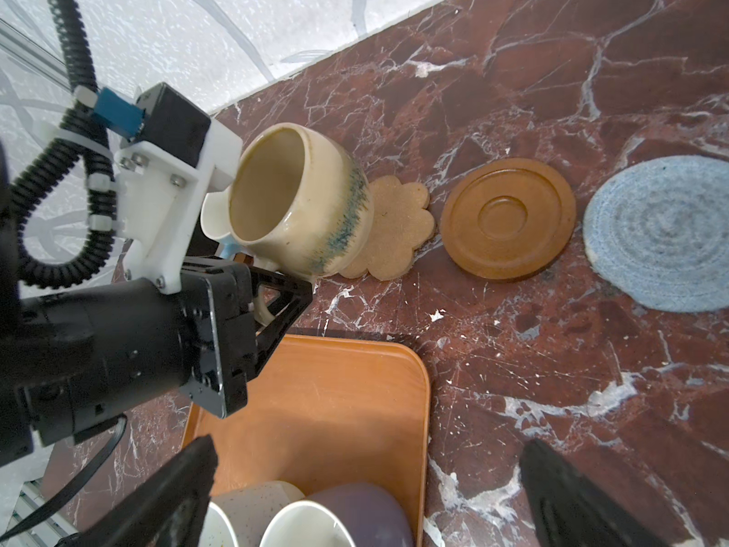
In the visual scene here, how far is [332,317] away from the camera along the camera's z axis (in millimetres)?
342

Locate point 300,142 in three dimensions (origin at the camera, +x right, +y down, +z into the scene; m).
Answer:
(-0.047, -0.089, 0.225)

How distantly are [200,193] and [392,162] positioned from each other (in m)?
0.255

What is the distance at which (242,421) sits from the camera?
35.7 cm

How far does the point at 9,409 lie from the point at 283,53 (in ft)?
1.993

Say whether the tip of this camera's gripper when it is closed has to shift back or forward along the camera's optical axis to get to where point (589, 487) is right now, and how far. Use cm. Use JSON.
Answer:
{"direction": "back", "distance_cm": 2.4}

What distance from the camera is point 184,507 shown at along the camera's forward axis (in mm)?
79

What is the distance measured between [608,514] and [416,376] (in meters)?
0.216

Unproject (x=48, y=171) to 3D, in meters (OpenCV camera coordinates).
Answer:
(-0.130, -0.040, 0.126)

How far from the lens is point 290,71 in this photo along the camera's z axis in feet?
1.897

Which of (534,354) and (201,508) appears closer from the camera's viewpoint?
(201,508)

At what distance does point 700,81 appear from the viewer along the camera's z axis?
0.241 metres

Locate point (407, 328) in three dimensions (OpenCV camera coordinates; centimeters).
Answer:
(4.0, 5.0, 29.6)

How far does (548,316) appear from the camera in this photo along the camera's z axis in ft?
0.796

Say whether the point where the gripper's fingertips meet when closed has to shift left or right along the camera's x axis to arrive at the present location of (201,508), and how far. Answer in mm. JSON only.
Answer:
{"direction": "left", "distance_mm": 44}

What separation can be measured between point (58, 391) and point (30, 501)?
73.2 cm

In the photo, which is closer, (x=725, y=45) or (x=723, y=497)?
(x=723, y=497)

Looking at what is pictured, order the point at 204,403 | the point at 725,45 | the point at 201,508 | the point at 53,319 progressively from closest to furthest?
the point at 201,508
the point at 53,319
the point at 204,403
the point at 725,45

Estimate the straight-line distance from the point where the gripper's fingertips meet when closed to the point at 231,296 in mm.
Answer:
88

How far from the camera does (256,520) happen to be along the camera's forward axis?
0.223 meters

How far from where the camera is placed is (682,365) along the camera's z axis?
19.9 centimetres

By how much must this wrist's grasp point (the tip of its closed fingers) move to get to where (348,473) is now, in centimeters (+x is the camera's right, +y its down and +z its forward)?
(-1.3, 11.8, 18.4)

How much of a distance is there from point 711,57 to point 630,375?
0.241 meters

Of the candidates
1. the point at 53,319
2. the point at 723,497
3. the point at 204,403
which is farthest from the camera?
the point at 723,497

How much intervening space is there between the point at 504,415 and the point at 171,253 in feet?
0.807

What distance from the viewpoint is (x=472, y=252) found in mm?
278
